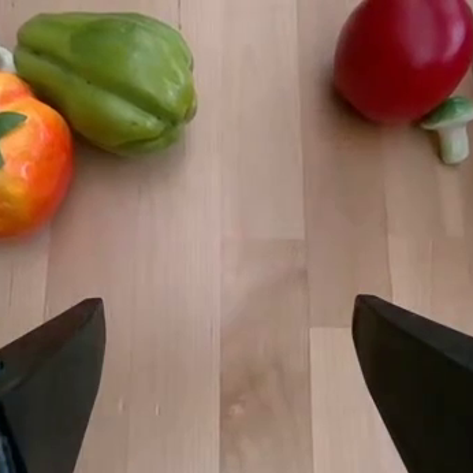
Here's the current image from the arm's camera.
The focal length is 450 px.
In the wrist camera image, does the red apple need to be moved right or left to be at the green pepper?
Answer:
left
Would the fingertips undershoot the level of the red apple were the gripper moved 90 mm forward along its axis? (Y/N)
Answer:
Y
